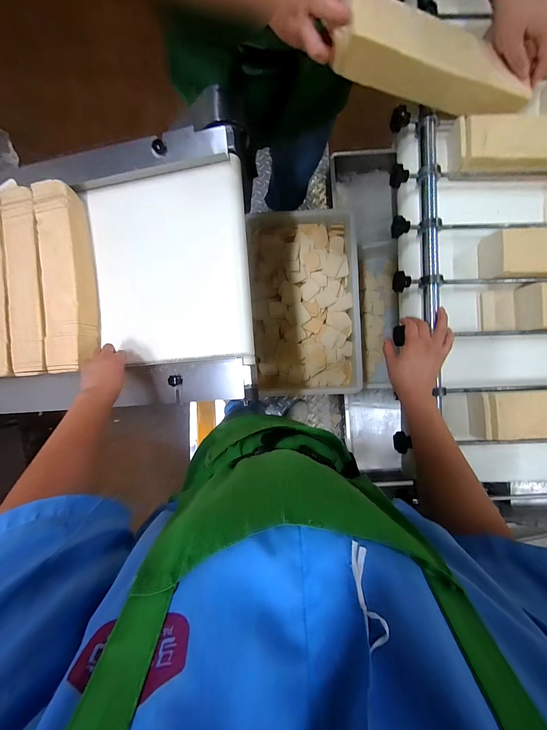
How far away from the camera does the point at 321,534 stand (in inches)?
7.95

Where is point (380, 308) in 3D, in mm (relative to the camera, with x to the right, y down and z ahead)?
(528, -280, 1371)

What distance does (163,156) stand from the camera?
0.58 m

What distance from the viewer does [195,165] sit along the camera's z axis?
58.5cm

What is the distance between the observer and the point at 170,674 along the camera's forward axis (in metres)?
0.14

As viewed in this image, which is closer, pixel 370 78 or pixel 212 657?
pixel 212 657

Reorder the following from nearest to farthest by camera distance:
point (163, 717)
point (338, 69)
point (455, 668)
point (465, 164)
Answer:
point (163, 717)
point (455, 668)
point (338, 69)
point (465, 164)

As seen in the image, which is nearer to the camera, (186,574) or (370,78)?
(186,574)

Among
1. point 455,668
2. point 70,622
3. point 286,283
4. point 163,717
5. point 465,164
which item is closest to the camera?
point 163,717

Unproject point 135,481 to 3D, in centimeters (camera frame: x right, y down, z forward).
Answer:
(-81.4, 68.6, 163.8)

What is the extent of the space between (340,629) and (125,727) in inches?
4.58

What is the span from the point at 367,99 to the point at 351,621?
1.92m

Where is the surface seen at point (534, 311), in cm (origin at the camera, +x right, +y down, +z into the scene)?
(43.7, -8.9, 46.6)

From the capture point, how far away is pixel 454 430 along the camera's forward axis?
0.53 meters

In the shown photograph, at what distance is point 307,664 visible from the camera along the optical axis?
15.5 centimetres

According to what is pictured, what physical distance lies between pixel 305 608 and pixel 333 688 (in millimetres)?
35

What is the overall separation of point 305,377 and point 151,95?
6.838ft

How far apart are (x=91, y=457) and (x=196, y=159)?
0.60m

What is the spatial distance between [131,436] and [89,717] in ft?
5.55

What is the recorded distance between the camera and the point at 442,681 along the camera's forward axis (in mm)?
151

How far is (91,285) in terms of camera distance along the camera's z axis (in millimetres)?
589

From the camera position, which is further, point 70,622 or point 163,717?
point 70,622

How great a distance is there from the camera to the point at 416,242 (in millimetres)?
520
